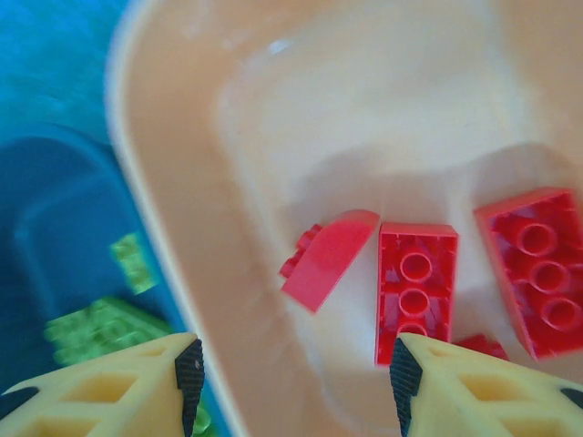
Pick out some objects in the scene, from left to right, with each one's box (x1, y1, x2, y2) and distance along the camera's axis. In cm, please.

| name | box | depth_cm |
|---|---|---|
| blue plastic bin | [0, 125, 185, 392] | 21.7 |
| green toy brick | [45, 298, 172, 366] | 21.3 |
| beige plastic bin | [108, 0, 583, 437] | 17.9 |
| green toy brick | [110, 233, 158, 294] | 19.2 |
| red toy brick | [280, 210, 379, 312] | 15.1 |
| red toy brick | [375, 223, 458, 365] | 15.2 |
| red toy brick | [476, 188, 583, 359] | 13.9 |

